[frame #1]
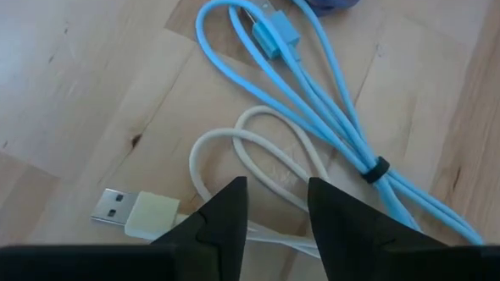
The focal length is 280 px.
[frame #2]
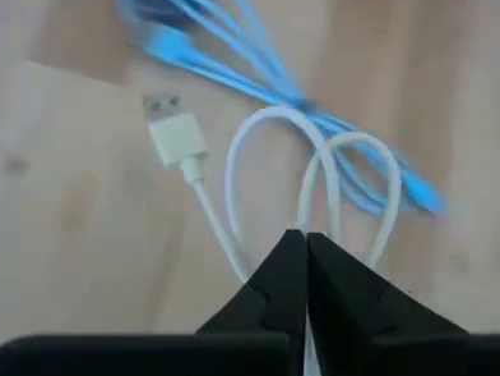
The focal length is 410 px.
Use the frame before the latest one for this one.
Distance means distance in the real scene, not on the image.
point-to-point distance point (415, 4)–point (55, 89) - 14.4cm
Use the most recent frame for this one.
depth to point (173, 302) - 18.7cm
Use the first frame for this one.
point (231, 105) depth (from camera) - 10.2cm
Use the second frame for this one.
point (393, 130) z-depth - 21.5cm
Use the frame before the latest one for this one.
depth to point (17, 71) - 9.7cm
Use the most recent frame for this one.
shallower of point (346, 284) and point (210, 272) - point (346, 284)
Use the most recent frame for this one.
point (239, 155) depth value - 20.2cm
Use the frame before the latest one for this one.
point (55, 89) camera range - 9.7cm
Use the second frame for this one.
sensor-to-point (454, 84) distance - 22.5cm
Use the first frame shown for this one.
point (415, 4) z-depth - 11.3cm
